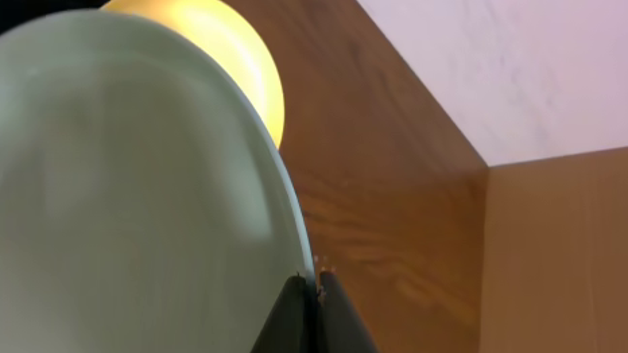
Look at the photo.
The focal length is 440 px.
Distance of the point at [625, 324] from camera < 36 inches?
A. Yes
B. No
A. Yes
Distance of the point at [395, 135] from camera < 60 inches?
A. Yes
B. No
A. Yes
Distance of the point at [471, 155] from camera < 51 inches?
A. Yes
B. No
A. Yes
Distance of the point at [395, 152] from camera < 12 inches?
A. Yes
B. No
B. No
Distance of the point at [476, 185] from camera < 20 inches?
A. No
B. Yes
A. No
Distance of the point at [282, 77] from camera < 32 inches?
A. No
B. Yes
B. Yes
